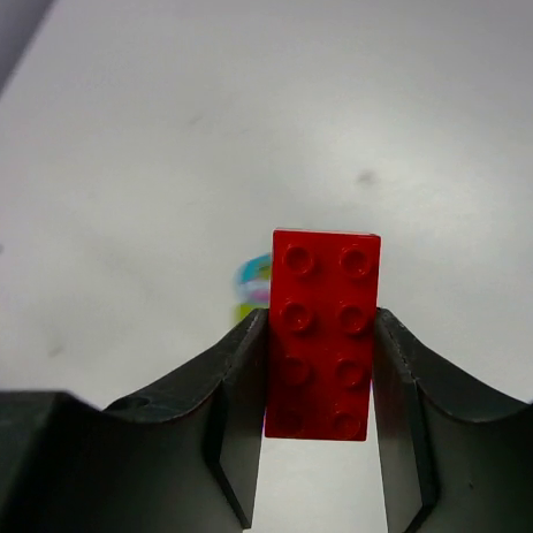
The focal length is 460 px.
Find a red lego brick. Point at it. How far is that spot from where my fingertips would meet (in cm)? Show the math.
Where the fingertips would meet: at (319, 318), depth ≈ 14.9 cm
Red lego brick: at (325, 271), depth ≈ 13.1 cm
Ahead = object depth - fingertip depth = 13.1 - 14.9 = -1.8 cm
Right of the fingertips ≈ 0.2 cm
Down from the fingertips ≈ -1.6 cm
Distance = √(ahead² + right² + down²) = √((-1.8)² + 0.2² + (-1.6)²) = 2.4 cm
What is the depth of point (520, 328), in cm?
32.2
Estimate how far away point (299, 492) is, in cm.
34.8
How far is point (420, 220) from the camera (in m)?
0.358
